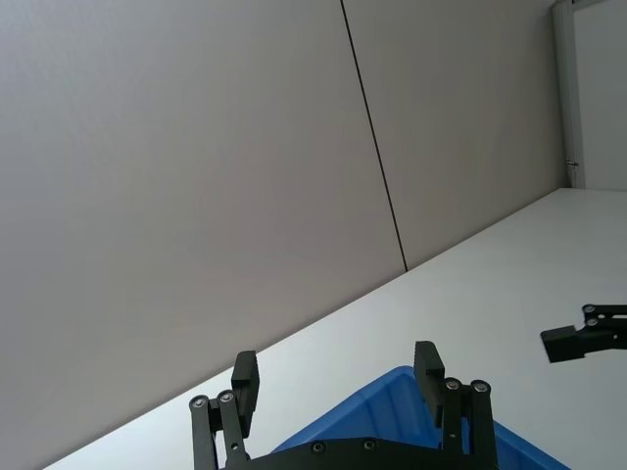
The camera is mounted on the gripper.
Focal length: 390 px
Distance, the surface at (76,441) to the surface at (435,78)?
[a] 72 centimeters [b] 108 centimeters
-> a
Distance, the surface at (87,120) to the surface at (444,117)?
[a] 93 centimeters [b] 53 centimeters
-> b
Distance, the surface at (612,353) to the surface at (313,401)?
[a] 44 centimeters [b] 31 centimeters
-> b
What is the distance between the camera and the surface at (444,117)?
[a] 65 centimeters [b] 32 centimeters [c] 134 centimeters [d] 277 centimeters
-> a
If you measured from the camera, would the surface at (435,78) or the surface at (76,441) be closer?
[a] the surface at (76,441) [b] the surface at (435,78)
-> a
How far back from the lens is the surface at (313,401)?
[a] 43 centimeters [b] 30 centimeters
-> a
